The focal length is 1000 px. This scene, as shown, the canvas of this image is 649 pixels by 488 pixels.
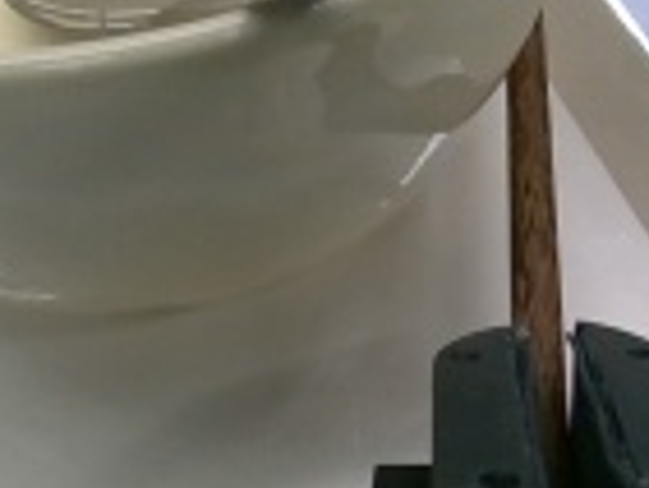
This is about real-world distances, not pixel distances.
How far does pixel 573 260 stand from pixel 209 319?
0.179 ft

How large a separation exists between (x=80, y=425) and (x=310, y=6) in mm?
75

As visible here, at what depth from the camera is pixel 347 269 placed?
149 mm

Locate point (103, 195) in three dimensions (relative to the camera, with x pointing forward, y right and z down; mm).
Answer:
(97, -20, -4)

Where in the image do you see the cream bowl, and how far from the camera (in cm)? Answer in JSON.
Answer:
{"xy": [39, 80], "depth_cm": 8.2}

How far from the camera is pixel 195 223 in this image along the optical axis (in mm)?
105

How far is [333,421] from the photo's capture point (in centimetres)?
13.4

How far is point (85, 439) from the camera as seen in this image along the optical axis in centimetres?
13.5

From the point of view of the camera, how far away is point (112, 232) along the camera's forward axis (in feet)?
0.34

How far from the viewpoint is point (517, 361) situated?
95 mm

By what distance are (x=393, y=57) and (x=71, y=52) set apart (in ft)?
0.10

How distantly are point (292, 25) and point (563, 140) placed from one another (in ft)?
0.30

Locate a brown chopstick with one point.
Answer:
(531,195)

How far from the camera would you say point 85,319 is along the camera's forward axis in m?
0.15

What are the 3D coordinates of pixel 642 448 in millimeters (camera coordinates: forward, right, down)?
(78, 26, 17)

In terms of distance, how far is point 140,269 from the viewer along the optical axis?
113mm
